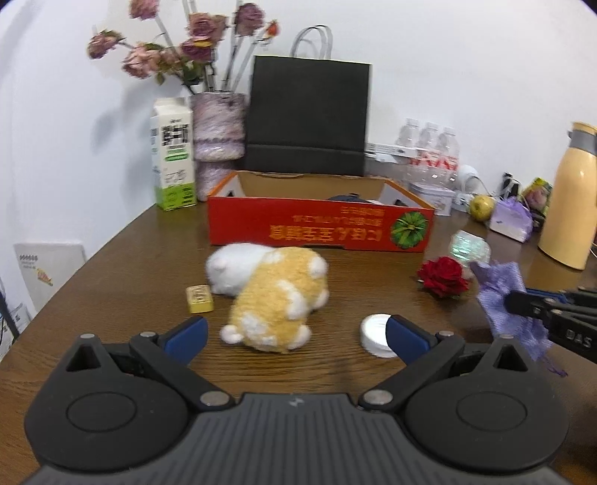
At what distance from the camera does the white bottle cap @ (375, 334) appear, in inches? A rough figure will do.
Somewhere near 8 in.
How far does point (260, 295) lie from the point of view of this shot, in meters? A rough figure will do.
Around 0.20 m.
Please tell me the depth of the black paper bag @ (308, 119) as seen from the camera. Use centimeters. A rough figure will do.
Somewhere near 53 cm.
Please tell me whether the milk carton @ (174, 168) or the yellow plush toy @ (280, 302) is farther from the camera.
The milk carton is more distant.
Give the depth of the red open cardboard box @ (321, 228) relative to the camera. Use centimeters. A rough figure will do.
The red open cardboard box @ (321, 228) sits about 37 cm away.
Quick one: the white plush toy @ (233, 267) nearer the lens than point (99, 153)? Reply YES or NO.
YES
